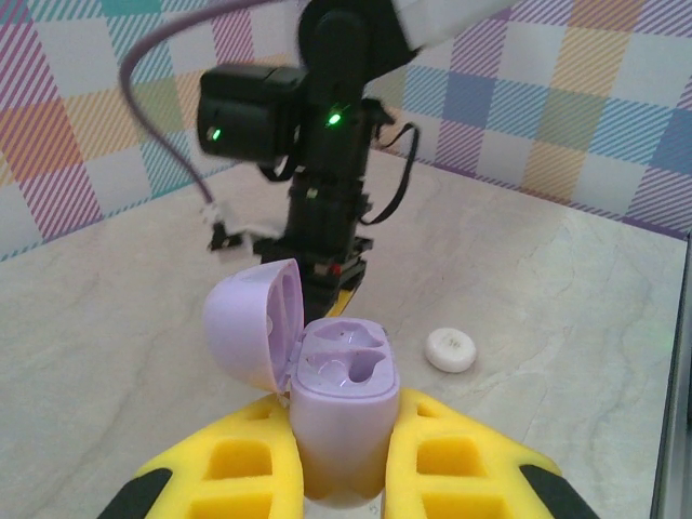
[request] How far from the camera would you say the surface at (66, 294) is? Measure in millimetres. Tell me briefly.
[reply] The surface at (66, 294) is at a depth of 487mm.
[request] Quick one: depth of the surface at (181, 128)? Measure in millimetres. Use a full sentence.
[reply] Along the camera's viewing axis, the surface at (181, 128) is 712mm out.
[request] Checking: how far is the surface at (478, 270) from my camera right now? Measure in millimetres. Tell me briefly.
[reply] The surface at (478, 270) appears at a camera distance of 545mm.
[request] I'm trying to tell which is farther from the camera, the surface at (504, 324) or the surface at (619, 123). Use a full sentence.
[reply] Of the surface at (504, 324) and the surface at (619, 123), the more remote from the camera is the surface at (619, 123).
